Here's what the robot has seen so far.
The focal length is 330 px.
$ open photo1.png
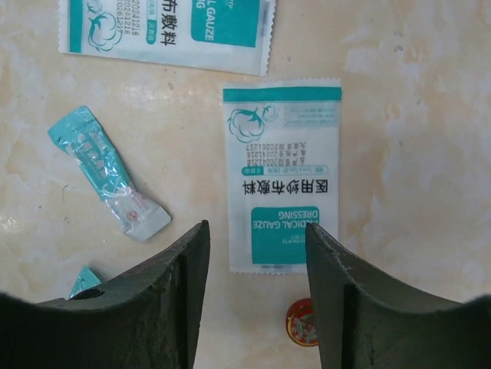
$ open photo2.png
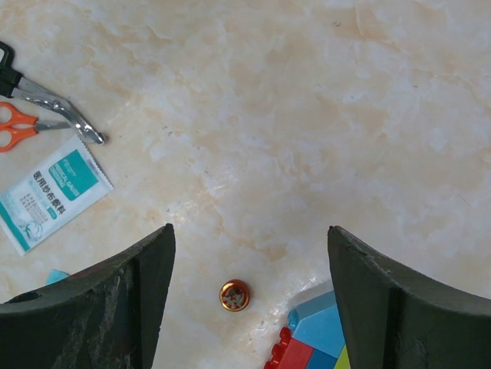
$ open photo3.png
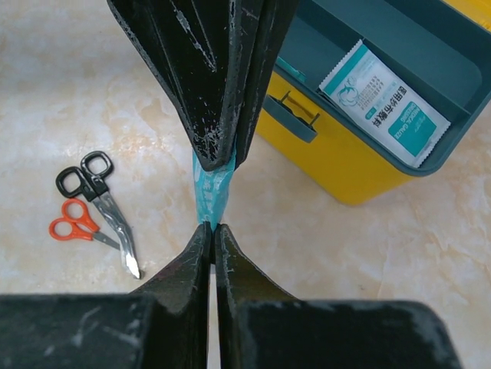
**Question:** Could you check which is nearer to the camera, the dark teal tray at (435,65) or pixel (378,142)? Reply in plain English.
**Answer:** Pixel (378,142) sits closer.

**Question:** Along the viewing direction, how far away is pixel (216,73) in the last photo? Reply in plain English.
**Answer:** Roughly 0.110m.

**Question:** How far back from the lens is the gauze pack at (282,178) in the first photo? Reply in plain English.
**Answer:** Approximately 0.172m.

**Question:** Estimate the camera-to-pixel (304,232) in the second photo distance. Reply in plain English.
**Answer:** About 0.282m from the camera.

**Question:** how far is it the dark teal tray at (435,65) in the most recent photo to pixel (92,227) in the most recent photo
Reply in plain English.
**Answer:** It's about 0.365m.

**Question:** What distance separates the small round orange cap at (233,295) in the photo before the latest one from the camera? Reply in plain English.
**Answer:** The camera is 0.281m from the small round orange cap at (233,295) in the photo before the latest one.

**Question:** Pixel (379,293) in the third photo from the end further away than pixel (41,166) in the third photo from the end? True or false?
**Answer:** false

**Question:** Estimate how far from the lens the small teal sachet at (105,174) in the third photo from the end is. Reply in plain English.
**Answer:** Somewhere near 0.173m.

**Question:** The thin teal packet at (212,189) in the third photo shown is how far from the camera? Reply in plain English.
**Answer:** It's 0.133m away.

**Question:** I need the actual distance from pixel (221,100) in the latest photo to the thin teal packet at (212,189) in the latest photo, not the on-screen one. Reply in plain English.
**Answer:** Just about 0.037m.

